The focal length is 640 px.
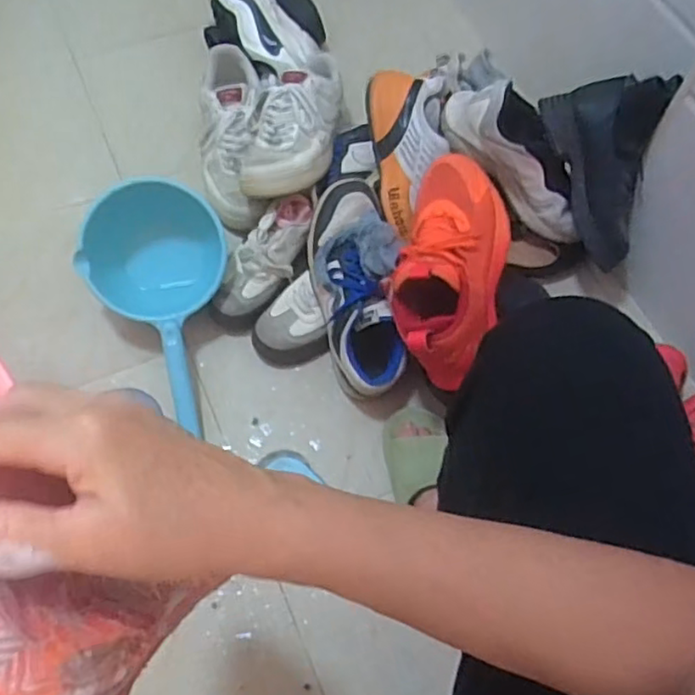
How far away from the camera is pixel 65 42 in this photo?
1152 millimetres

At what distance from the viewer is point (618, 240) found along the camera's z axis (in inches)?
35.29

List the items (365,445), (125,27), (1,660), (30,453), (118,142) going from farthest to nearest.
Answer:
(125,27)
(118,142)
(365,445)
(30,453)
(1,660)

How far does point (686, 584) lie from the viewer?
0.273m

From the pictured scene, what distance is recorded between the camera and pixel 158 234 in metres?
0.881

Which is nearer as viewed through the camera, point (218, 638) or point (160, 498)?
point (160, 498)

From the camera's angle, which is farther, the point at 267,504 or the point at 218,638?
the point at 218,638

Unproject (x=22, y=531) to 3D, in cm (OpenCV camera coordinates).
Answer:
(-11.4, 6.5, 22.3)

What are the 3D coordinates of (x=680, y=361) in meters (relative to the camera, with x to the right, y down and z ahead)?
(0.427, 0.018, 0.831)

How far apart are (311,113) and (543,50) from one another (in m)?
0.435

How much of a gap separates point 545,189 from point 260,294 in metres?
0.428

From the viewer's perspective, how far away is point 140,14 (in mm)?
1191

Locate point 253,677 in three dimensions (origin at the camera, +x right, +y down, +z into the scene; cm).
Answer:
(-10.8, 37.9, 72.9)

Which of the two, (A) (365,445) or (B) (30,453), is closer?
(B) (30,453)

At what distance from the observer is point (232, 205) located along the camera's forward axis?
3.110ft

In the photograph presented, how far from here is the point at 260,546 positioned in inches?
9.72

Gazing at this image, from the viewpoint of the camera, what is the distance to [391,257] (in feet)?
2.559

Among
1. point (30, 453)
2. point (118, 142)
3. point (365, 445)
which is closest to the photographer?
point (30, 453)

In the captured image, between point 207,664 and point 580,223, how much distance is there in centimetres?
73.8

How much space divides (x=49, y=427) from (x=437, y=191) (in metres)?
0.665

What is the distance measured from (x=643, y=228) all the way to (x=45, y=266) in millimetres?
850

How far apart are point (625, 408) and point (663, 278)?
0.579m

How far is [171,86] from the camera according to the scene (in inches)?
43.94
